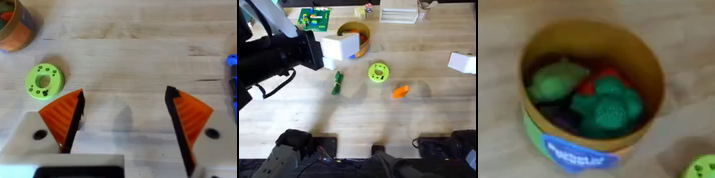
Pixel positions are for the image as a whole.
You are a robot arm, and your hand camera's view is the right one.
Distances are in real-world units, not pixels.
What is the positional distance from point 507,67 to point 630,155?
6.69 inches

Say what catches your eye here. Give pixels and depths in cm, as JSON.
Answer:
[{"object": "bucket", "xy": [593, 107], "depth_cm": 40.2}]

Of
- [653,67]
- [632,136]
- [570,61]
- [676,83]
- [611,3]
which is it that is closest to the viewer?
[632,136]

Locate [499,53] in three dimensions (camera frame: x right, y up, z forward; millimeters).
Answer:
(-107, 39, 524)

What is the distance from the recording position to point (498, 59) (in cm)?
51.9

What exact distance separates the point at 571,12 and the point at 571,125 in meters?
0.22

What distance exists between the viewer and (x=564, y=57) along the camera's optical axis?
0.47 m

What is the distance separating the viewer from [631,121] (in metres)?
0.40

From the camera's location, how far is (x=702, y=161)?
1.541 ft

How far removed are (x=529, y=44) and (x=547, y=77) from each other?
3.4 centimetres

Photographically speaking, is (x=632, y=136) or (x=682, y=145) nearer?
(x=632, y=136)

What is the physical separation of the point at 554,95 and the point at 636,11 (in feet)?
0.80

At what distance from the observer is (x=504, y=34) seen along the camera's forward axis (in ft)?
1.77

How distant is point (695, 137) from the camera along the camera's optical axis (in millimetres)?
509

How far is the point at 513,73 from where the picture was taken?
512 mm

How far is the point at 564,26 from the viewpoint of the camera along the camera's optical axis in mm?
441

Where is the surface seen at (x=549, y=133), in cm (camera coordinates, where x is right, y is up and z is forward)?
(-3.9, -3.8, 38.3)
